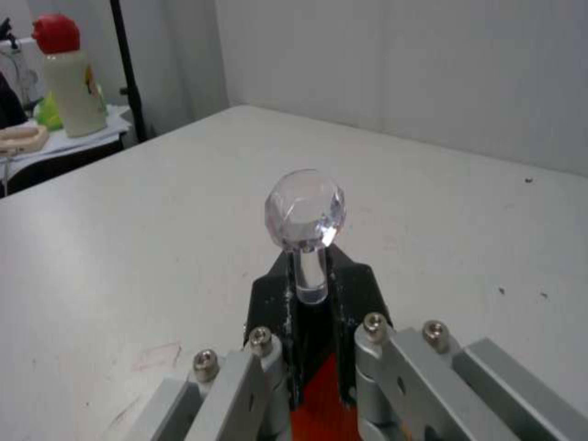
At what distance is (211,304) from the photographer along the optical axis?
221 millimetres

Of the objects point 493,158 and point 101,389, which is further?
point 493,158

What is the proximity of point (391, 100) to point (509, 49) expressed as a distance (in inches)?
5.24

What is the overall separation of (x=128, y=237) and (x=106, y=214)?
60mm

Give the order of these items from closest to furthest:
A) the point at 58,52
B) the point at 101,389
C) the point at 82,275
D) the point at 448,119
the point at 101,389
the point at 82,275
the point at 448,119
the point at 58,52

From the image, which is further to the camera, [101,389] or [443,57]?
[443,57]

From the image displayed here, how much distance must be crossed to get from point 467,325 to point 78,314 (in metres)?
0.27

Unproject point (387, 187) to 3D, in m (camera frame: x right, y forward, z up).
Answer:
(0.098, 0.313, 0.028)

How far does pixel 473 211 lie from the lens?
267 mm

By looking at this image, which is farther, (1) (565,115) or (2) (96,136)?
(2) (96,136)

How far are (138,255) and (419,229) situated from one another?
25.2 centimetres

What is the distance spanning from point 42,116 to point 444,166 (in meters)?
0.92

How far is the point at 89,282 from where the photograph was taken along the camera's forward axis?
0.812 ft

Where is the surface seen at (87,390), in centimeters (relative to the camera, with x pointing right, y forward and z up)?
(-12.6, 17.8, -7.6)

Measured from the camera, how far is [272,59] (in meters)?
0.53

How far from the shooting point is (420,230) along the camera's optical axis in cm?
25.6

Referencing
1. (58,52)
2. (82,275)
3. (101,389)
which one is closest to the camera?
(101,389)

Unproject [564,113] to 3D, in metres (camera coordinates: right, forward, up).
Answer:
(0.259, 0.282, 0.078)

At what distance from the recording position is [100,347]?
0.20 m

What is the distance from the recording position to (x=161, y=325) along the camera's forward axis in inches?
8.27

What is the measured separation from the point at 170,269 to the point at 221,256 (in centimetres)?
4.3

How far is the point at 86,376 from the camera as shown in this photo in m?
0.18

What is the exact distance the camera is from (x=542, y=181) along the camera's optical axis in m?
0.29
